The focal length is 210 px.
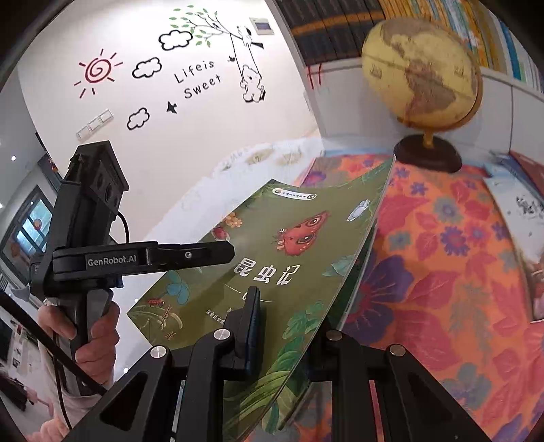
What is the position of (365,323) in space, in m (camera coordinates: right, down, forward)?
(0.078, 0.070, 0.157)

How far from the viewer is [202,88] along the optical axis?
4.049 ft

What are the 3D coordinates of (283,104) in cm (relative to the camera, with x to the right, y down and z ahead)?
(9.9, -154.8, 200.9)

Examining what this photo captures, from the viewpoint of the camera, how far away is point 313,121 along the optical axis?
2590 millimetres

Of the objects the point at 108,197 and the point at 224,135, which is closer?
the point at 108,197

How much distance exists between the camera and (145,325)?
13.9cm

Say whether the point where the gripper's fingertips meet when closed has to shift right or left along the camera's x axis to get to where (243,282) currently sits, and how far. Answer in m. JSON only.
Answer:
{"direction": "left", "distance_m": 0.023}

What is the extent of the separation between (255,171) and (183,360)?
457 mm

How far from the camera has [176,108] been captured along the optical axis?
113.3 cm

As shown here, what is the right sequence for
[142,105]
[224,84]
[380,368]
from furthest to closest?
[224,84] > [142,105] > [380,368]

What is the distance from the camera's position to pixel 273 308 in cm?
11.5

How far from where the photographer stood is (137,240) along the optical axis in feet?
3.743

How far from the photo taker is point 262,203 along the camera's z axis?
217 millimetres

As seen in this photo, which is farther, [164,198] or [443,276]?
[164,198]

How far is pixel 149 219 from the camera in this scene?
118.2cm

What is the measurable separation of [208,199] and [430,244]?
0.439 m

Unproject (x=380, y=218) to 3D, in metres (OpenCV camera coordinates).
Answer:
(0.126, -0.026, 0.225)

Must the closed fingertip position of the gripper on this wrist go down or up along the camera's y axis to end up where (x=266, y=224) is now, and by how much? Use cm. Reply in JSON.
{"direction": "up", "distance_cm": 5.1}

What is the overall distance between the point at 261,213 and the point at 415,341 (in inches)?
7.24

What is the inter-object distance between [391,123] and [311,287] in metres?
0.449

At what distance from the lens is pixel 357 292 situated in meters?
0.179

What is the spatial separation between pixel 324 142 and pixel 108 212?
0.463 m

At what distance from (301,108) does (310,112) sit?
23.2 centimetres

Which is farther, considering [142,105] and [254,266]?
[142,105]

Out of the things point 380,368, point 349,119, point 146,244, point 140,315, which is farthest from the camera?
point 349,119

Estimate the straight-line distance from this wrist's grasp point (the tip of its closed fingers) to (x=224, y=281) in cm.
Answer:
4.8

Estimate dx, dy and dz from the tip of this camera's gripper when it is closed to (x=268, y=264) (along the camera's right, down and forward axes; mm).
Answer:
(-6, -20, 22)
